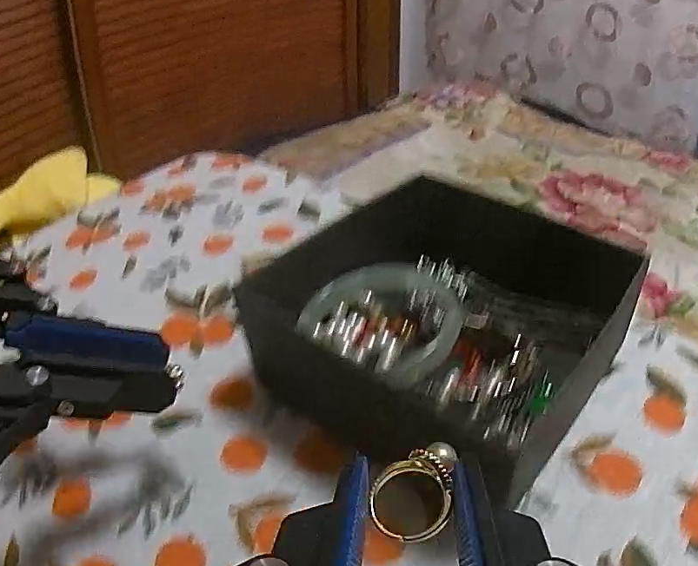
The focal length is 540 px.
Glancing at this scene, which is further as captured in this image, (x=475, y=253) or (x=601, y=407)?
(x=475, y=253)

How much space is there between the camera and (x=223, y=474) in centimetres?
20.5

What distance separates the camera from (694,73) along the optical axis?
1.527m

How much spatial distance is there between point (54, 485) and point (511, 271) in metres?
0.242

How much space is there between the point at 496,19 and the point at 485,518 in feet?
7.337

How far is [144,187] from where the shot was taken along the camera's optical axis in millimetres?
438

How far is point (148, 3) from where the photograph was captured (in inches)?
33.20

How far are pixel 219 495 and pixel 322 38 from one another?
48.46 inches

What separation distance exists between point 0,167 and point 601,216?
1091 millimetres

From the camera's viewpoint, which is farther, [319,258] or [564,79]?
[564,79]

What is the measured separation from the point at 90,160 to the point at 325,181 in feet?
1.460

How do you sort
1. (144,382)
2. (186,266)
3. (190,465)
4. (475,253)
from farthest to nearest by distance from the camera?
(186,266) → (475,253) → (190,465) → (144,382)

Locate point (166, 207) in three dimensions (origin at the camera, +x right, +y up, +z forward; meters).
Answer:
(-0.143, 0.060, 0.400)

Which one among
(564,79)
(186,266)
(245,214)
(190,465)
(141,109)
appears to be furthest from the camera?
(564,79)

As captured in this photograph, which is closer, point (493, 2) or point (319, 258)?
point (319, 258)

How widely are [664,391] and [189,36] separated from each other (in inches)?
40.07

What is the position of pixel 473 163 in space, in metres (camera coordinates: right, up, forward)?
(0.265, 0.264, 1.130)

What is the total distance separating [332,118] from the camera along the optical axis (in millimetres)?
1357

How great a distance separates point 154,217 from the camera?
0.390 m

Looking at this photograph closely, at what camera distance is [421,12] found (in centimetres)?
212.7

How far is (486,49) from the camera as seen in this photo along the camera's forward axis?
6.669ft

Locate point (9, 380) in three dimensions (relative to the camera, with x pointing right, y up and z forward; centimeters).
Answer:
(-9.9, -2.5, 13.1)

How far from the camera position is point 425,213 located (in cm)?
28.4
